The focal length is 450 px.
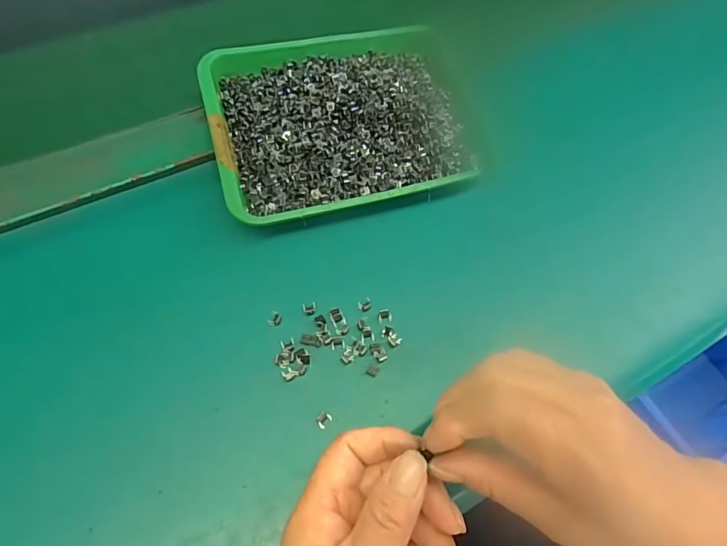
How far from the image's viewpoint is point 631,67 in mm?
711

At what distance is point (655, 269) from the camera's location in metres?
0.742

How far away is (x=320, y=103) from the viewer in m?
0.348

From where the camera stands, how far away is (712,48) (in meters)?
0.601

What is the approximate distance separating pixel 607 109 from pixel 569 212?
190 mm

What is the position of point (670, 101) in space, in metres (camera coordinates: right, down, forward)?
(0.452, -0.252, 0.668)

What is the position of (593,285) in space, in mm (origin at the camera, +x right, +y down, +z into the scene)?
(428, 24, 845)

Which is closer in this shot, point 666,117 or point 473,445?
point 473,445

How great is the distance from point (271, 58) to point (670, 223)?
647mm

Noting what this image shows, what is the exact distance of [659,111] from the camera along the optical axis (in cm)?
68.7

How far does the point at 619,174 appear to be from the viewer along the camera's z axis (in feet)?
2.511

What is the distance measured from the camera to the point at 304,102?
35.2 cm

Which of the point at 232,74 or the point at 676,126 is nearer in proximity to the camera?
the point at 232,74

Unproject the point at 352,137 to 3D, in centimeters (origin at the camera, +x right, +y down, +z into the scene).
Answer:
(-0.9, -10.3, 34.6)

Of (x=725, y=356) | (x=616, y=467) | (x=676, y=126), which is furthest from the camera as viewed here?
(x=725, y=356)

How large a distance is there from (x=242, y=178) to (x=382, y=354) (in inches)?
6.46

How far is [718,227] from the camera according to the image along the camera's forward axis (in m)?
0.637

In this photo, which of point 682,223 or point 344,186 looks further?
point 682,223

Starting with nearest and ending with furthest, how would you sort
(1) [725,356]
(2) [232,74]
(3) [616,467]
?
(3) [616,467] < (2) [232,74] < (1) [725,356]

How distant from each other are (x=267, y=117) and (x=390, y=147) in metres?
0.097

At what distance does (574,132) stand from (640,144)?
122 millimetres

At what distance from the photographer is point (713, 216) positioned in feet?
2.103

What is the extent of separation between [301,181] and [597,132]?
66.2 cm
